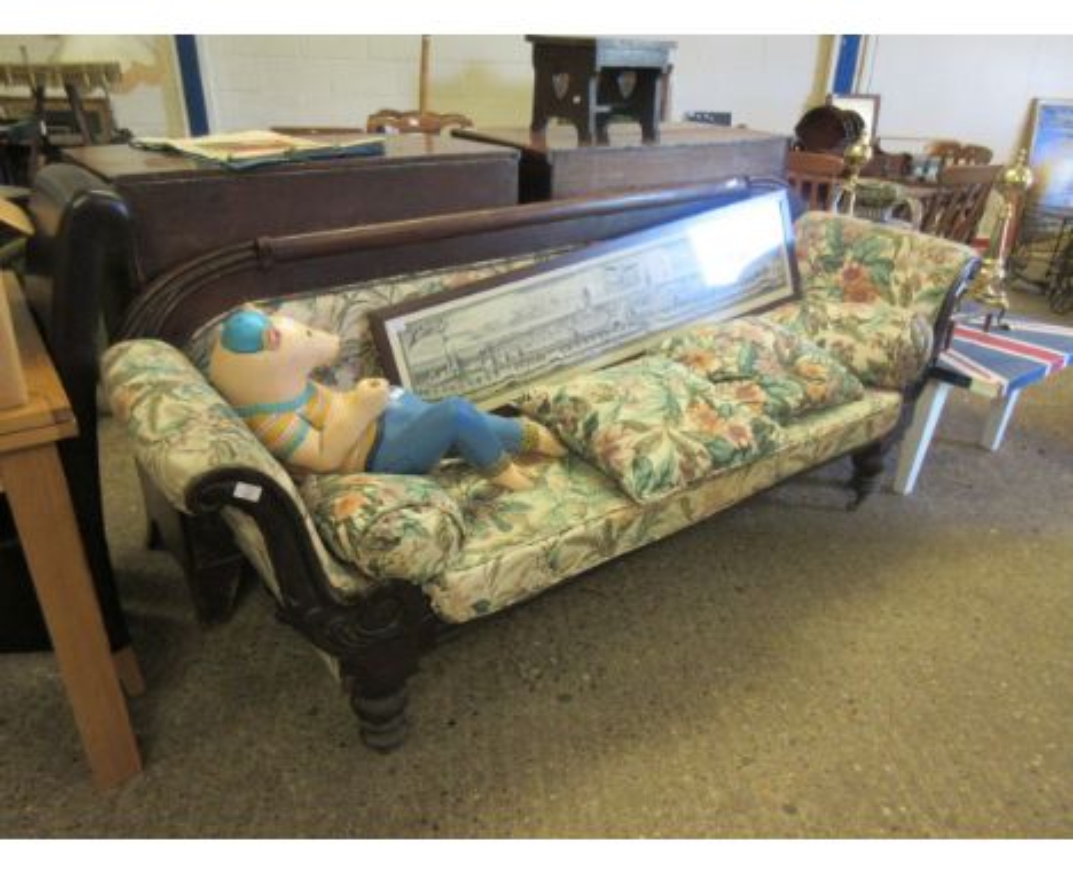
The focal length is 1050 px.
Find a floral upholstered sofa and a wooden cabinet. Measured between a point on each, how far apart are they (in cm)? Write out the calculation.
Floral upholstered sofa: pixel (583, 496), depth ≈ 240.6 cm
Wooden cabinet: pixel (294, 193), depth ≈ 240.2 cm
Gap in the image plane ≈ 95.9 cm
Depth gap = 240.6 - 240.2 = 0.4 cm
Total distance = √(gap in the image plane² + depth gap²) = √(95.9² + 0.4²) = 95.9 cm
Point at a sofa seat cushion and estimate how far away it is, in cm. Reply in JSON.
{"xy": [613, 519], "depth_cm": 235.5}
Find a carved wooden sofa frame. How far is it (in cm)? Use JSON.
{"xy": [322, 262], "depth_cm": 245.6}
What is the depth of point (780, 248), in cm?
327.6
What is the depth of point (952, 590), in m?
2.855
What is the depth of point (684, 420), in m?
2.459
